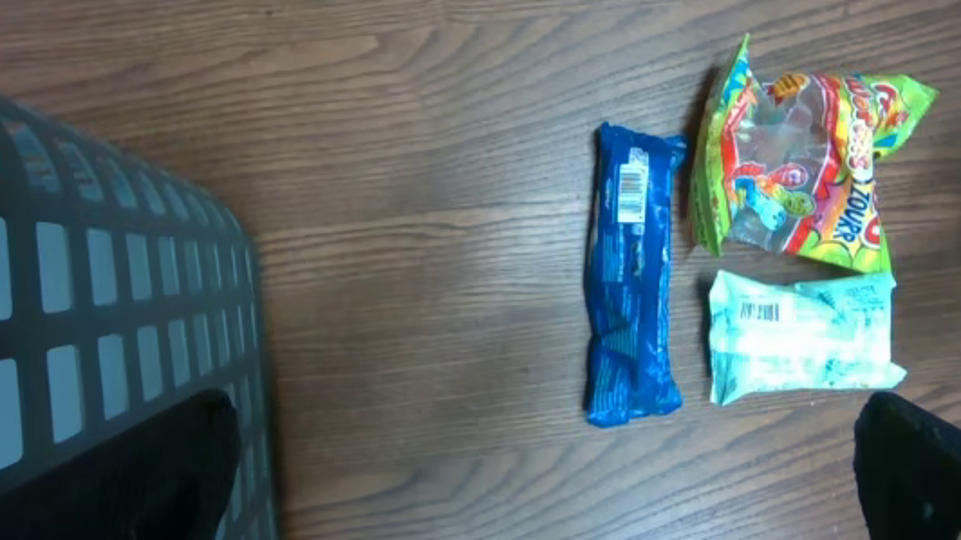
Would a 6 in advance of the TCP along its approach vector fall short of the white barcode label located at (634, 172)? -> Yes
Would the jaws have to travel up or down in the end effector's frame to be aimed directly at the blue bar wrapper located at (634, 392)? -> Down
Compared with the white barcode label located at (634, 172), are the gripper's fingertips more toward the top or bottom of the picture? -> Bottom
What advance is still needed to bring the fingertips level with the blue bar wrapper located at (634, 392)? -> Roughly 8 in
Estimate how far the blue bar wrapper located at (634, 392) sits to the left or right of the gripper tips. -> 2 in right
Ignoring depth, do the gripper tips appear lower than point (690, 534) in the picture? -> No
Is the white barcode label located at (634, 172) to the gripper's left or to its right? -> Right
